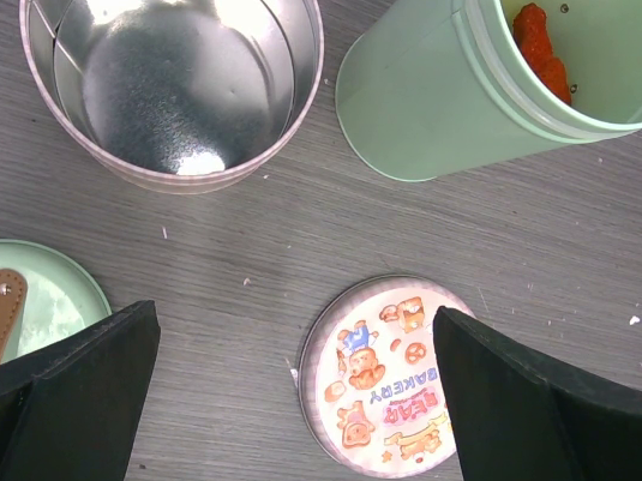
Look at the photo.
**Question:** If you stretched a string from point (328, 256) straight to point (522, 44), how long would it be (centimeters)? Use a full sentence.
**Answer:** The straight-line distance between point (328, 256) and point (522, 44) is 15.9 cm.

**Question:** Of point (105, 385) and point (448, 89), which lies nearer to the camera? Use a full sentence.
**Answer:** The nearer to the camera, of point (105, 385) and point (448, 89), is point (105, 385).

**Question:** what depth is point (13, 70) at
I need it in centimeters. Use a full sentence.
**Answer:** In this image, the depth of point (13, 70) is roughly 24.9 cm.

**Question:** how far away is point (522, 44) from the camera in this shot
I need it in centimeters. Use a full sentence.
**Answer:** From the viewpoint of this photo, point (522, 44) is 25.4 cm away.

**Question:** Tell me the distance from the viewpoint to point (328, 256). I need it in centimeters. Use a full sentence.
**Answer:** From the viewpoint of this photo, point (328, 256) is 30.3 cm away.

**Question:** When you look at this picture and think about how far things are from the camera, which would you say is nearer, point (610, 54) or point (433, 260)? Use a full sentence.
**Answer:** Looking at point (610, 54) and point (433, 260), what sits nearer the lens is point (610, 54).

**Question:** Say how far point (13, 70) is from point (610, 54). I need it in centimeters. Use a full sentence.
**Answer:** The estimated distance from point (610, 54) to point (13, 70) is 30.1 cm.

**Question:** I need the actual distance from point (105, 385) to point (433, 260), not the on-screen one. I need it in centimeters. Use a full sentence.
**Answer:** Point (105, 385) and point (433, 260) are 25.6 cm apart.

